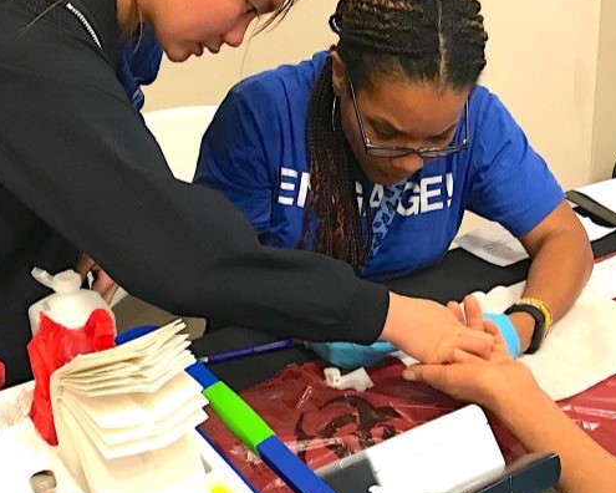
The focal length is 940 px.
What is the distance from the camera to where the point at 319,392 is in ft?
3.77

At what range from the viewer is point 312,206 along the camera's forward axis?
1427 millimetres

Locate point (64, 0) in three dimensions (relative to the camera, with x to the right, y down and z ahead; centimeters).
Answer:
(-26, -26, 100)

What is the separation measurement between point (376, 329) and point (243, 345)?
11.6 inches

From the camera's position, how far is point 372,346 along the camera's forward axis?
117cm

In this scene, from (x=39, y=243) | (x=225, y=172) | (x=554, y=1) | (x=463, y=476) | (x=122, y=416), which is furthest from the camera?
(x=554, y=1)

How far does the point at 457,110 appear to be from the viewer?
127 cm

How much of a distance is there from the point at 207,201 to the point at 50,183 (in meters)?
0.15

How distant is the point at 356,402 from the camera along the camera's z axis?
1.13 metres

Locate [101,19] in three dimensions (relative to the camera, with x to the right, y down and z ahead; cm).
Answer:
(-23, -26, 105)

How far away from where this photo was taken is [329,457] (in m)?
1.02

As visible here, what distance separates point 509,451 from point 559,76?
71.2 inches

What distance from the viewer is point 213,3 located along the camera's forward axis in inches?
41.6

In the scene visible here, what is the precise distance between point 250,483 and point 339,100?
685 millimetres

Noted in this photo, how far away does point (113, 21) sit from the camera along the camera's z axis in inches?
42.4

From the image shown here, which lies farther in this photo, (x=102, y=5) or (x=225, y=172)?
(x=225, y=172)

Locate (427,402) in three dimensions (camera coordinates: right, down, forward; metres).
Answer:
(0.14, 0.19, 1.13)

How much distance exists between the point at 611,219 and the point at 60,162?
3.46 feet

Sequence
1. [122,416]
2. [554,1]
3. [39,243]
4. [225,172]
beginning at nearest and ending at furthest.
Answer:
[122,416]
[39,243]
[225,172]
[554,1]

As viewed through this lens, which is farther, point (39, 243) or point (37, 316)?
point (39, 243)

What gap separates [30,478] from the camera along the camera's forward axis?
794 millimetres

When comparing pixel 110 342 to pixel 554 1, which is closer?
pixel 110 342

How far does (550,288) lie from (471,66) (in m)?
0.34
